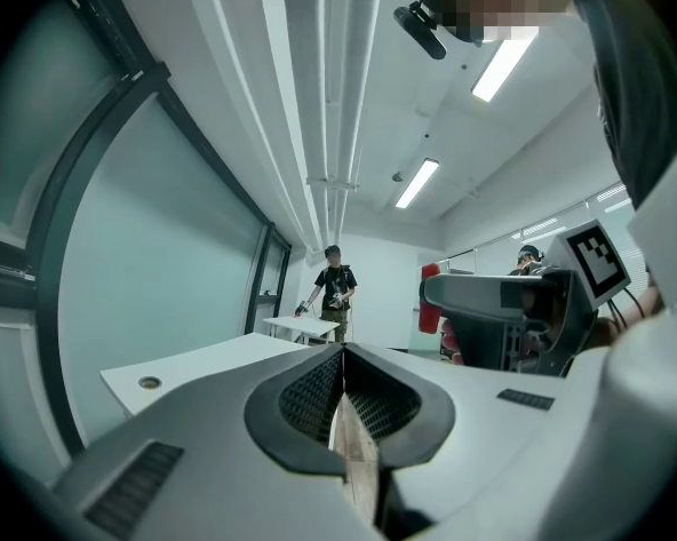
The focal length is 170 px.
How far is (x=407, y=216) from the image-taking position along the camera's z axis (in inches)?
160.46

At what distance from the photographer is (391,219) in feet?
13.291

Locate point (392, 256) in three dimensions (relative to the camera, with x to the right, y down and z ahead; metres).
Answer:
(1.258, -0.314, 3.873)

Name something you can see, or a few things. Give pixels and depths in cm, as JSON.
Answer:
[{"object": "meat", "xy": [430, 318], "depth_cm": 12.0}]

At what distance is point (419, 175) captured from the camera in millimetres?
2042

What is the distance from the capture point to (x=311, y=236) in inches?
110.68

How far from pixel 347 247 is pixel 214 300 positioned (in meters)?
3.033

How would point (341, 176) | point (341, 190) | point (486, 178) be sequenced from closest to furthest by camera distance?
1. point (341, 176)
2. point (341, 190)
3. point (486, 178)

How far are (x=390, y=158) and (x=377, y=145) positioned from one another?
343 mm

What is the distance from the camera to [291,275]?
8.986ft

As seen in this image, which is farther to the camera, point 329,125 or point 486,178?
point 486,178

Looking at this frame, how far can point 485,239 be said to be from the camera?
2652mm

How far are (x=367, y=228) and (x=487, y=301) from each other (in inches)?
160.32

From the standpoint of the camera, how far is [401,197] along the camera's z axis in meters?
2.642

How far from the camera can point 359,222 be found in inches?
157.59

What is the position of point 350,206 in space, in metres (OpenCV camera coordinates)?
(0.291, -1.578, 4.064)

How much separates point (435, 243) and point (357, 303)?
2496 millimetres

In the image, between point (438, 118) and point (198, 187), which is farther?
point (438, 118)
